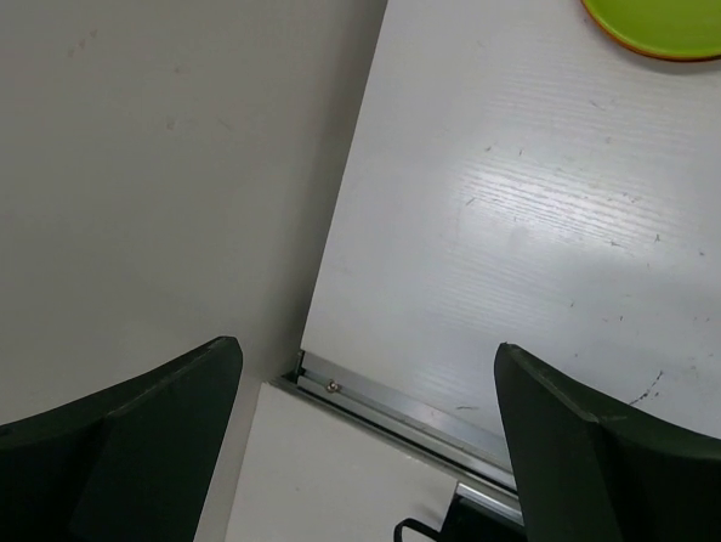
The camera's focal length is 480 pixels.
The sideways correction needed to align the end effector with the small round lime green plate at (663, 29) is 172 millimeters to the right.
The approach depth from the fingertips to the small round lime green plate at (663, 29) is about 223 millimeters.
